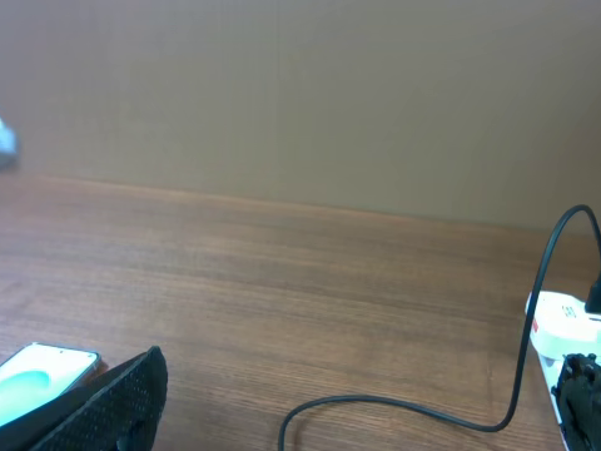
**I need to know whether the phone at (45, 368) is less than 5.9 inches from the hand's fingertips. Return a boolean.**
false

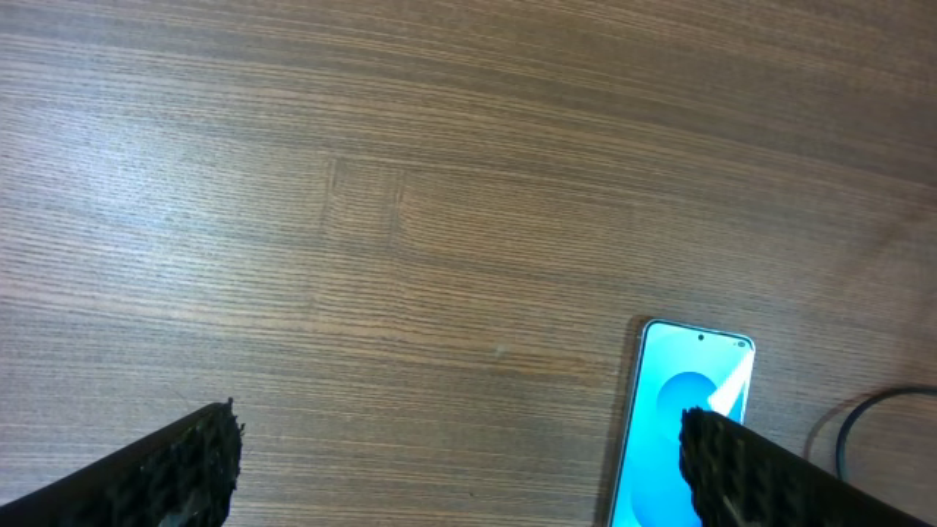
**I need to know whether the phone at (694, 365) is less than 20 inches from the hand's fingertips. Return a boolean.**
true

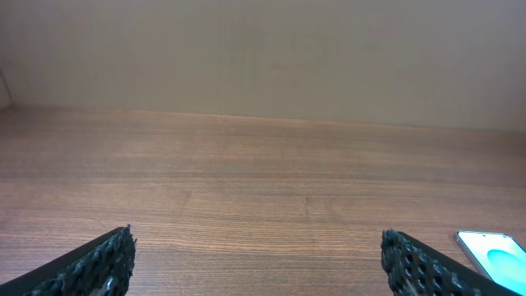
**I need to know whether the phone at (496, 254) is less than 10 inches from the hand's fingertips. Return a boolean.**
false

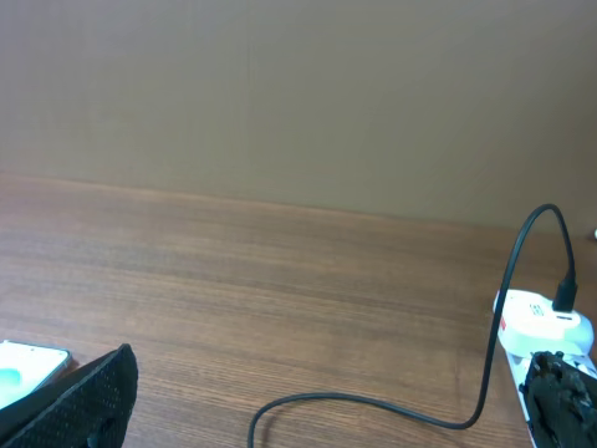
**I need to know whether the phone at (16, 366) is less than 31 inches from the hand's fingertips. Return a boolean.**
true

